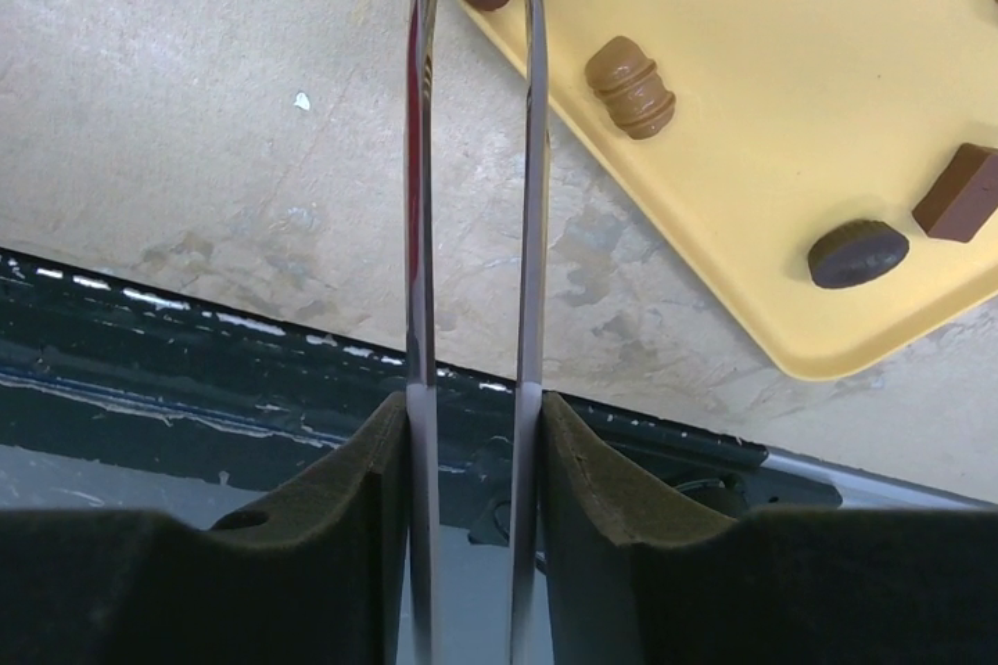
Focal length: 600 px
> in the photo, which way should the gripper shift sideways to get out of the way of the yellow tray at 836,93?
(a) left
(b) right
(a)
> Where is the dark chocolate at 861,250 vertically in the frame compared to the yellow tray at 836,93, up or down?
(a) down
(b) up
(a)
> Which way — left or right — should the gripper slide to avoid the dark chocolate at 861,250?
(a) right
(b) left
(b)
